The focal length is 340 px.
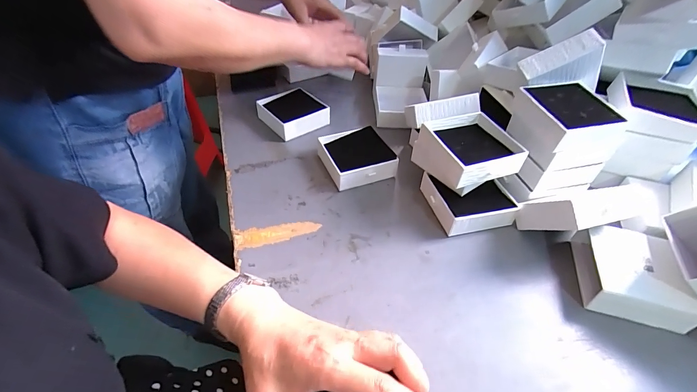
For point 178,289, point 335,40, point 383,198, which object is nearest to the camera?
point 178,289

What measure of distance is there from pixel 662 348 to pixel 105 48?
2.209 ft

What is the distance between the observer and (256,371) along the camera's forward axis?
236mm

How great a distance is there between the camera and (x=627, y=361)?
1.024 feet

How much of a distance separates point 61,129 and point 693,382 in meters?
0.716

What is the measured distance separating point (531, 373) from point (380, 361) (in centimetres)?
16.3

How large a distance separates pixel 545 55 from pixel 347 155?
0.940 ft

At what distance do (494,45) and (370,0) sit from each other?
1.247 ft

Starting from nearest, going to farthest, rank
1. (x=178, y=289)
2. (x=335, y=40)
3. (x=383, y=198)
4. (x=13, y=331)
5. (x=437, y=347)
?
(x=13, y=331) < (x=178, y=289) < (x=437, y=347) < (x=383, y=198) < (x=335, y=40)

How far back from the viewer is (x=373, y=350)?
23.5cm

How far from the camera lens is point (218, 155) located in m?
1.697

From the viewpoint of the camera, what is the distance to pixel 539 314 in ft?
1.114

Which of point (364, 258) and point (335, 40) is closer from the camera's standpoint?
point (364, 258)

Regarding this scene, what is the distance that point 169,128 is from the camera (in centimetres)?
55.5

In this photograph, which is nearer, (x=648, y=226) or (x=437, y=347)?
(x=437, y=347)

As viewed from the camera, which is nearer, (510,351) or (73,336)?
(73,336)

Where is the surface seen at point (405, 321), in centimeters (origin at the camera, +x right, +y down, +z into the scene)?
(5.5, 12.1, 32.6)

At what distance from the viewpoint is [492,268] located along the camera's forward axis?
376 millimetres

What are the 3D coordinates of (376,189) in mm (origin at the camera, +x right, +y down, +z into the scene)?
(38, -9, 464)

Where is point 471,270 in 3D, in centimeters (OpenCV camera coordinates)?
(13.5, 8.3, 37.3)

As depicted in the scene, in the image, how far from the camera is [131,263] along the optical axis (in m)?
0.290

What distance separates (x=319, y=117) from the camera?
549 mm

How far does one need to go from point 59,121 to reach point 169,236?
238 millimetres
